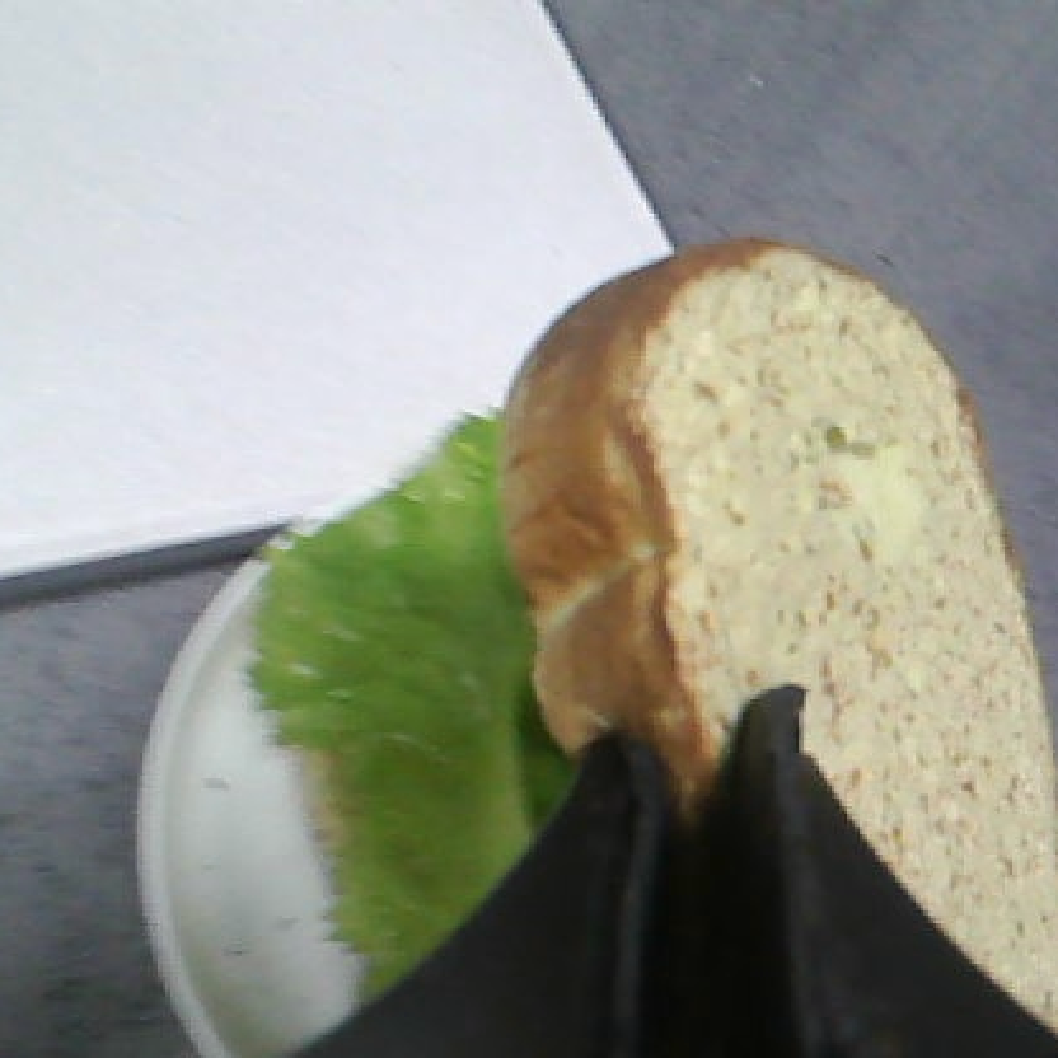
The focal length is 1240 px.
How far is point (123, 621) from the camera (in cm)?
28.2
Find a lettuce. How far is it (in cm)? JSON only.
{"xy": [395, 634], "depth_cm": 27.1}
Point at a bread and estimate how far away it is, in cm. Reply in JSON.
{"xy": [746, 494], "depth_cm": 13.3}
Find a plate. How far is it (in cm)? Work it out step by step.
Pixel: (260, 980)
Edge pixels: (138, 847), (307, 807)
Size in pixels = sqrt((307 - 138)^2 + (847 - 807)^2) = 174 px
Physical size: about 3.8 cm
Distance = focal length * physical size / size in pixels = 1240 * 3.8 / 174 = 27.1 cm
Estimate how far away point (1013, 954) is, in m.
0.17
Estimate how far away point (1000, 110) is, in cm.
59.3
